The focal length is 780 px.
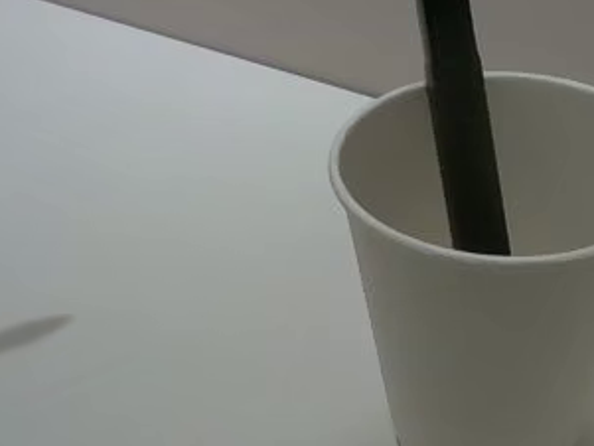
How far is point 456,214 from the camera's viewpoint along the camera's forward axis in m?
0.214

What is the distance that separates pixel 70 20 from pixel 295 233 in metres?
0.298

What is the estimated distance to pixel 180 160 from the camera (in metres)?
0.443

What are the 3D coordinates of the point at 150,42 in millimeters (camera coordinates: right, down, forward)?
(-96, -120, 553)

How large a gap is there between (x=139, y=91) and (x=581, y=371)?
1.222 ft

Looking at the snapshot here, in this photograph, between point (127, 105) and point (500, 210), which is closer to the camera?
point (500, 210)

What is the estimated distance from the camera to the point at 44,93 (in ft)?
1.694

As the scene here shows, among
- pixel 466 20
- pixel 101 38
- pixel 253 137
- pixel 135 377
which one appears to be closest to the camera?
pixel 466 20

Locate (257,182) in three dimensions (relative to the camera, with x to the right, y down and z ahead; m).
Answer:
(-0.020, -0.021, 0.421)

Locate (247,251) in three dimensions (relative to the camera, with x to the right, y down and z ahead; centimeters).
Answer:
(-2.3, 1.4, 37.5)

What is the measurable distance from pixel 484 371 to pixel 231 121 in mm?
306

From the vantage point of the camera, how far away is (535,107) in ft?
0.731

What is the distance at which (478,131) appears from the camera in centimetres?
20.8

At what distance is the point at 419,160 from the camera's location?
232 millimetres

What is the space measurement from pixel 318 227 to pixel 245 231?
3.6 centimetres

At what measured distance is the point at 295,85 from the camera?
0.491 m

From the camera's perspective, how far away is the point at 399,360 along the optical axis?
0.684 ft

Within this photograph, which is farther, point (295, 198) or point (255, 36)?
point (255, 36)

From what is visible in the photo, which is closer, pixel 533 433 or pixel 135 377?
pixel 533 433

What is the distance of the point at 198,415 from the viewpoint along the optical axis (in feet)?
0.979

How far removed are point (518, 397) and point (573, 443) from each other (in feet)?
0.196

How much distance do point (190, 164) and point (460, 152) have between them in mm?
253

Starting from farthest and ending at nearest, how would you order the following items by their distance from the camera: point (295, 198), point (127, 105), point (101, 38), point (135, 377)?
point (101, 38)
point (127, 105)
point (295, 198)
point (135, 377)
